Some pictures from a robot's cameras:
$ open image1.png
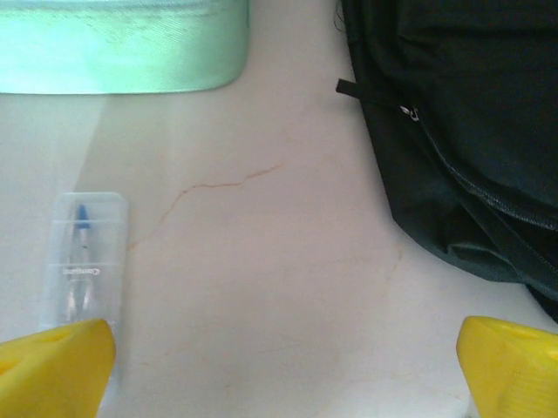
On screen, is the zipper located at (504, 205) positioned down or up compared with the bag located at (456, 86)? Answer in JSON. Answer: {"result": "down"}
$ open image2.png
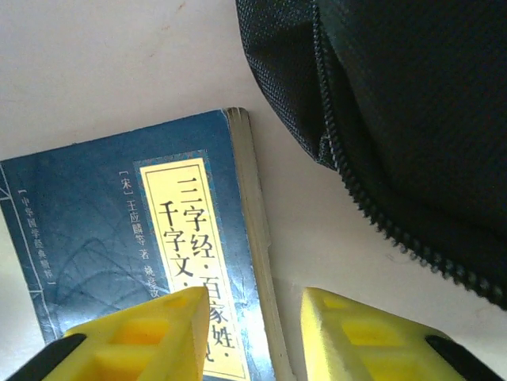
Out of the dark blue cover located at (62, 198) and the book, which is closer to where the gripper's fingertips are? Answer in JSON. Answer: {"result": "book"}
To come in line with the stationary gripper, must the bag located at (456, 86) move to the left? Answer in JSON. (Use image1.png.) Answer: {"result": true}
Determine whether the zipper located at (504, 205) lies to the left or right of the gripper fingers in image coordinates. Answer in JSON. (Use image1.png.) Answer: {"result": "right"}
